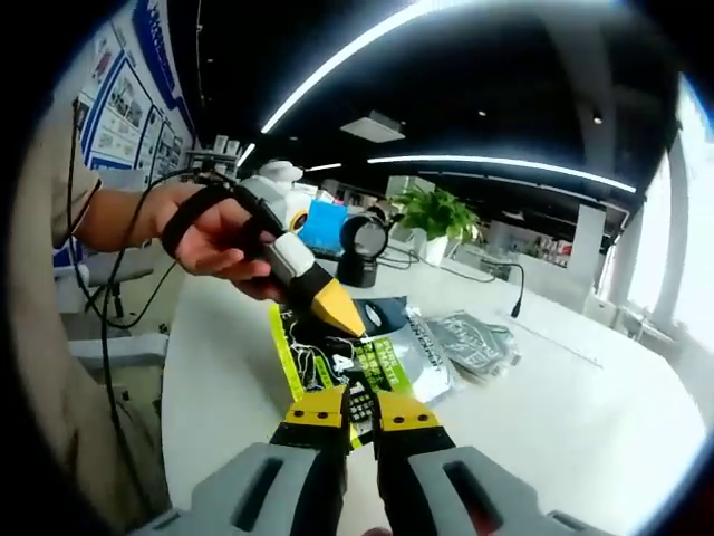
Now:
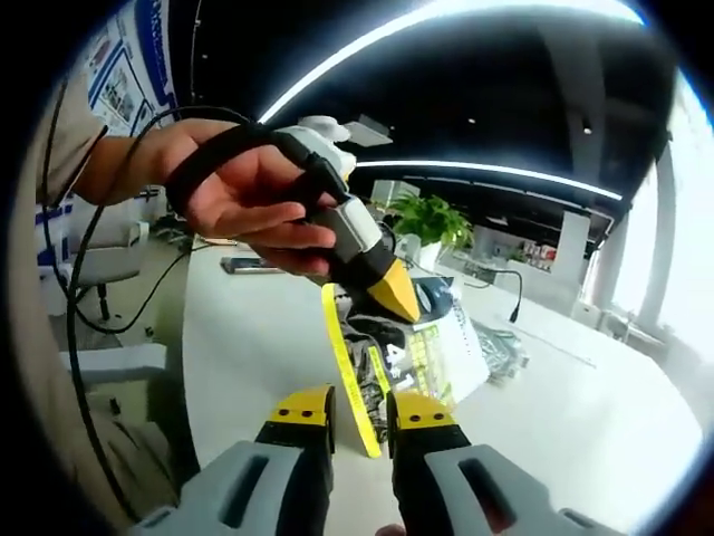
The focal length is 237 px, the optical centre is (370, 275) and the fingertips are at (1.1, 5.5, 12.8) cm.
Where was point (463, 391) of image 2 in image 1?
[429, 394]
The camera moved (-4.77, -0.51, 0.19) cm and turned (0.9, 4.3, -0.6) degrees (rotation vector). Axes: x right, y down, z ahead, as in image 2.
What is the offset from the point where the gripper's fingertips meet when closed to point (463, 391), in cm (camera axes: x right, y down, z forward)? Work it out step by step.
Same point in image 1: (429, 394)
Lens distortion: too large to triangulate
Depth ≈ 18.2 cm
Right of the camera ≈ 8.4 cm
Down from the camera ≈ 10.3 cm
Offset = (right, down, depth) − fingertips = (8.4, 10.3, 18.2) − (1.1, 5.5, 12.8) = (7.3, 4.8, 5.4) cm
Is that point where the fingertips would close? no
